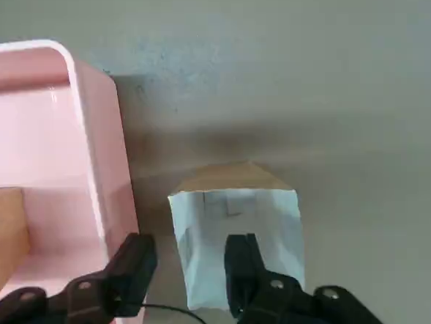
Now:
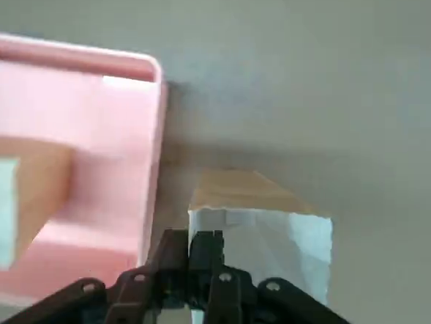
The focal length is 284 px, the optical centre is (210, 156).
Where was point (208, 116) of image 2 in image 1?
[176, 108]
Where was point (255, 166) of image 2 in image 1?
[251, 156]
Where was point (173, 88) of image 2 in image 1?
[121, 84]
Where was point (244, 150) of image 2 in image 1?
[232, 140]
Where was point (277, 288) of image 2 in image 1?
on the gripper
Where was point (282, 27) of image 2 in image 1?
out of view
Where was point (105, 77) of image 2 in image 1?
[33, 92]
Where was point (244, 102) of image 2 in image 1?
[217, 79]
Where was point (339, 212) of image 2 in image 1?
[373, 187]
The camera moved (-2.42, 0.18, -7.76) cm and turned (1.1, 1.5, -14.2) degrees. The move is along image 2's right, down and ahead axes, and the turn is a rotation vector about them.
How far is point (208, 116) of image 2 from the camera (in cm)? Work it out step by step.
Match in image 1: (176, 108)
Lens distortion: small
With the camera's turn undone = (176, 108) rotated by (-1.1, -1.5, 14.2) degrees = (181, 106)
Shift in x = 181 - 208 = -27 px
Pixels from centre = 181 - 210 = -29 px
Depth = (focal length * move right - pixels from centre * move ahead) / shift = (284 * (-2.42) - (-29) * (-7.76)) / (-27) = (-687.28 - 225.04) / (-27) = -912.32 / (-27) = 33.8 cm
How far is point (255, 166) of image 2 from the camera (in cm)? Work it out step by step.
Match in image 1: (251, 156)
Lens distortion: small
With the camera's turn undone = (251, 156) rotated by (-1.1, -1.5, 14.2) degrees = (242, 171)
Shift in x = 242 - 255 = -13 px
Pixels from centre = 242 - 210 = 32 px
Depth = (focal length * move right - pixels from centre * move ahead) / shift = (284 * (-2.42) - 32 * (-7.76)) / (-13) = (-687.28 - (-248.32)) / (-13) = -438.96 / (-13) = 33.8 cm
